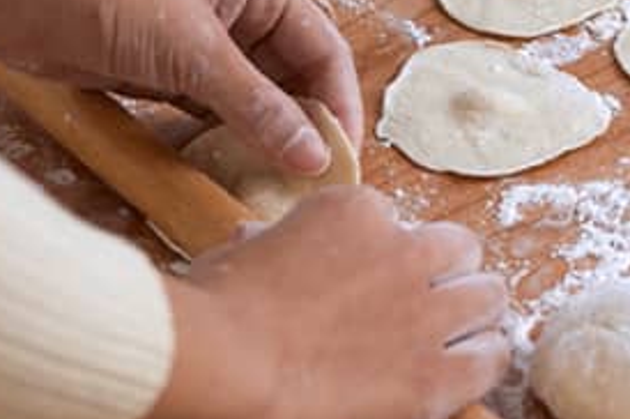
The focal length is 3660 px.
<question>What's the camera's distance to the round dough disc at pixel (x=486, y=111)?
[a] 137 centimeters
[b] 277 centimeters
[c] 68 centimeters
[d] 560 centimeters</question>
<answer>[a]</answer>
<question>length the round dough disc at pixel (x=486, y=111) please
[a] 5 centimeters
[b] 9 centimeters</question>
<answer>[b]</answer>
